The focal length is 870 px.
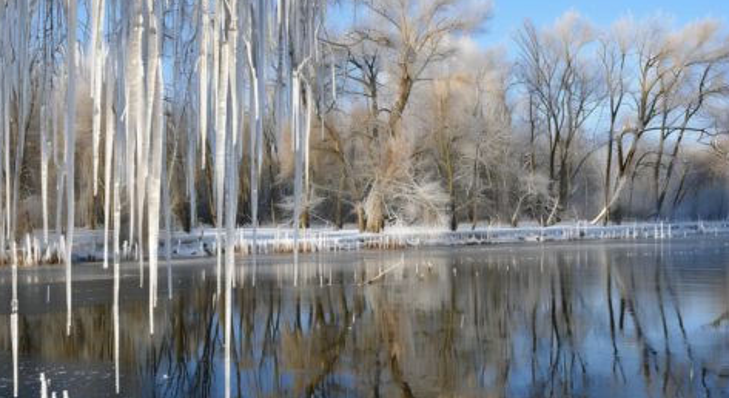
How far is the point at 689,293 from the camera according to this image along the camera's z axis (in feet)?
40.8

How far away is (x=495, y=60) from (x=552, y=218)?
7.04 m

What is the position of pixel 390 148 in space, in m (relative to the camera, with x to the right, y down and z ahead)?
(0.82, -1.57, 27.33)

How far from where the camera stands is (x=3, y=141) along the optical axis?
9.24 feet

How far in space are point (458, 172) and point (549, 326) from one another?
2316 cm

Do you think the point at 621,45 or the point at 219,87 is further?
the point at 621,45

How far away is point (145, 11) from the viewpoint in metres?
2.38

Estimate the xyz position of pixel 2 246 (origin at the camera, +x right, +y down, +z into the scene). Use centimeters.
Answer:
(-123, 16, 291)

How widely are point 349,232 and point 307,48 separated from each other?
86.0 ft

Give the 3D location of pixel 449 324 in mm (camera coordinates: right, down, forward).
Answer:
(963, 1430, 9963)

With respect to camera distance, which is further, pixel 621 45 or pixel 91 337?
pixel 621 45

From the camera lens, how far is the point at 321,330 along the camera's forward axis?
9.60 metres

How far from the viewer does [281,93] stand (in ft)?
8.93

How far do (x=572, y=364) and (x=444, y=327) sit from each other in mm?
2375

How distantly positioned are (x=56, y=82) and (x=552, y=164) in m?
37.3

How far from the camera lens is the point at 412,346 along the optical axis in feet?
28.0

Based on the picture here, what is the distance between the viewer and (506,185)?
3480 centimetres

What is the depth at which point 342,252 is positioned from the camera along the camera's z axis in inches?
926

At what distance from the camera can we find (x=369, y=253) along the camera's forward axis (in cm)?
2305

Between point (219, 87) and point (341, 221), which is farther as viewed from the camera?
point (341, 221)

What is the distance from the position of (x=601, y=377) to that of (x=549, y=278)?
27.6 feet

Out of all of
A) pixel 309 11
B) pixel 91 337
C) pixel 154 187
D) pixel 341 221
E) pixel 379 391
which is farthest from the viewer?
pixel 341 221

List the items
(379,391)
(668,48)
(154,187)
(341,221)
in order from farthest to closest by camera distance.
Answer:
(668,48) > (341,221) > (379,391) > (154,187)
